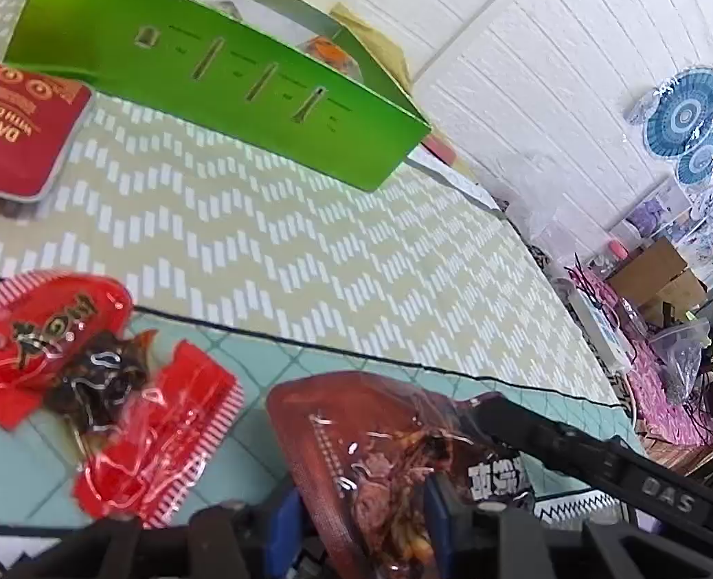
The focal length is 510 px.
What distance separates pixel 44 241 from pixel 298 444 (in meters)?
0.119

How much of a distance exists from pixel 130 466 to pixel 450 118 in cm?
98.9

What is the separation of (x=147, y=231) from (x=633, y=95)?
121.9cm

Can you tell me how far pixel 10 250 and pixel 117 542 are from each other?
12.5cm

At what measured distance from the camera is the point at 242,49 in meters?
0.263

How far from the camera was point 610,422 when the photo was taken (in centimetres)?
42.1

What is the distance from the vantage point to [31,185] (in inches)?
6.47

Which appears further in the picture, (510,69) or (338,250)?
(510,69)

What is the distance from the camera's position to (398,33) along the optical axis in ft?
2.709

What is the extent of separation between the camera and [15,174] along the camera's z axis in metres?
0.163

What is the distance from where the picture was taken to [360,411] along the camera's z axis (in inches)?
6.56

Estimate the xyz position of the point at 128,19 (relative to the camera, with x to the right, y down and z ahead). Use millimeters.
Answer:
(-120, -145, 223)

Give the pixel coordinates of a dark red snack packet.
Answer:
(371, 446)

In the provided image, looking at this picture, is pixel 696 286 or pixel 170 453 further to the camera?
pixel 696 286

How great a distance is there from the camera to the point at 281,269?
248 millimetres

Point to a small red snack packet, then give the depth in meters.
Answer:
(89, 378), 0.128 meters

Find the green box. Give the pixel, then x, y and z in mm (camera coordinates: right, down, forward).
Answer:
(206,69), at (-85, -127, 264)

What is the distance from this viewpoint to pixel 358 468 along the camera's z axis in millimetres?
150

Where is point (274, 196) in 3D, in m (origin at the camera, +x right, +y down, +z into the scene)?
(-0.047, -0.054, 0.291)

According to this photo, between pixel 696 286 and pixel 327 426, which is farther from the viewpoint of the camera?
pixel 696 286
